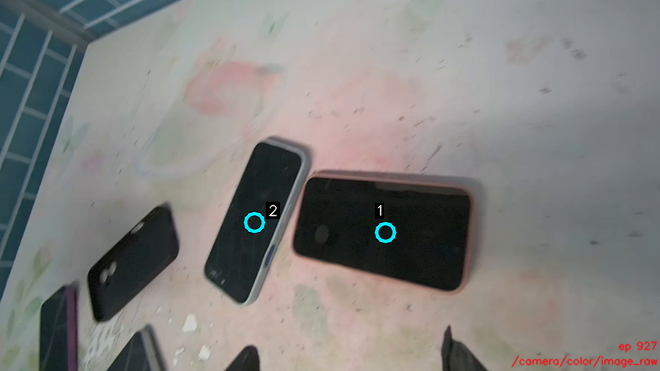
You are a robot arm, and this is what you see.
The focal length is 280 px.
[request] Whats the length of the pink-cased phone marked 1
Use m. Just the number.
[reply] 0.142
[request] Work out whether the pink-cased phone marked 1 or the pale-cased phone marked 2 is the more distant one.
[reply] pale-cased phone
